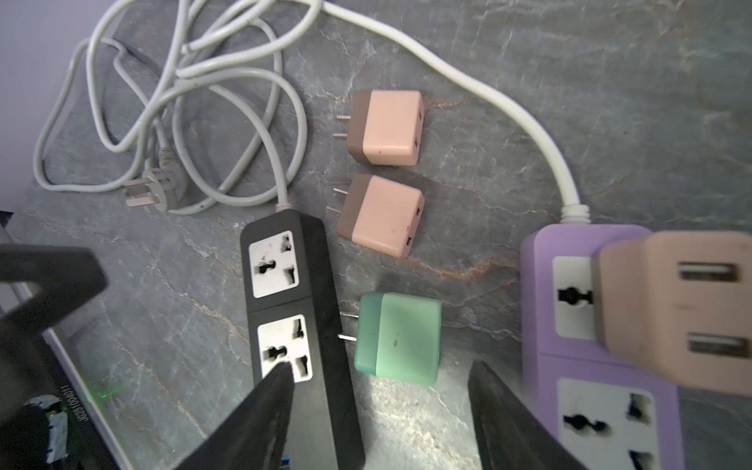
Does the black power strip at (288, 271) fall short of being as close to the camera as the purple power strip at (557, 358)?
=> yes
Measured horizontally, which side edge of the photo is a shorter distance from the purple power strip at (557, 358): right or left?
=> right
Suppose a tracker confused the two and placed the black power strip at (288, 271) at the purple power strip at (557, 358)'s location. In the image, is its error toward the left or right?
=> right
If a grayscale depth render shows close things white and distant things black, which would be whiter, the black power strip at (288, 271) or the purple power strip at (557, 358)?
=> the purple power strip
